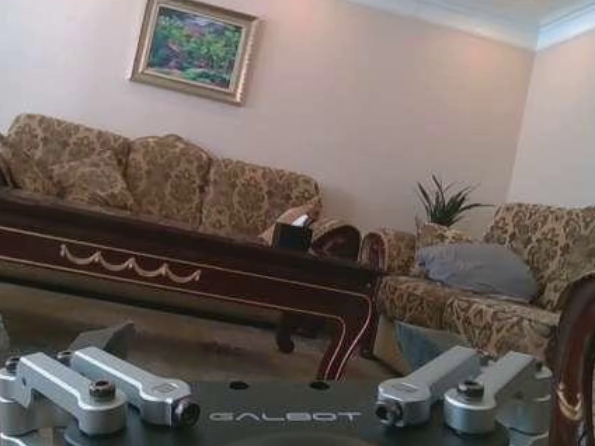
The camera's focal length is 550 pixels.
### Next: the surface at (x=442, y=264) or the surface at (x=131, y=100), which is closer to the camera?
the surface at (x=442, y=264)

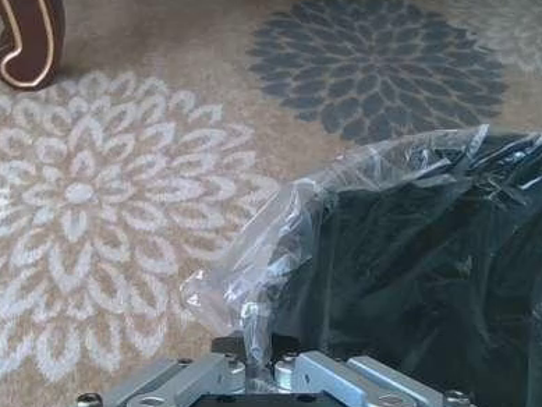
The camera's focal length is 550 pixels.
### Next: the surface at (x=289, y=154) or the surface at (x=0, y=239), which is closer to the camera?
the surface at (x=0, y=239)

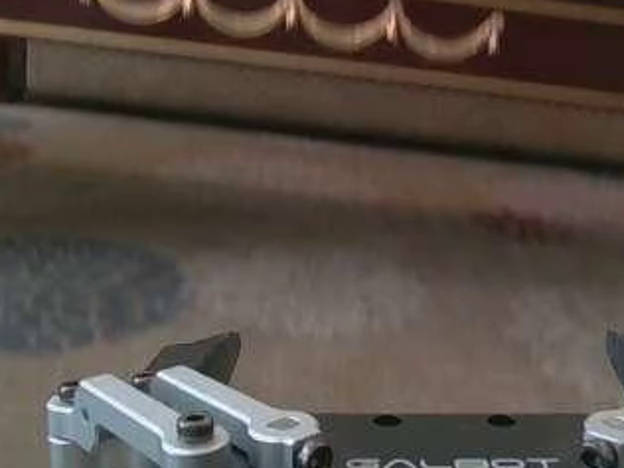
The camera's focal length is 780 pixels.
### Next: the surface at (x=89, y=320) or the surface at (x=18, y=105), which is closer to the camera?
the surface at (x=89, y=320)

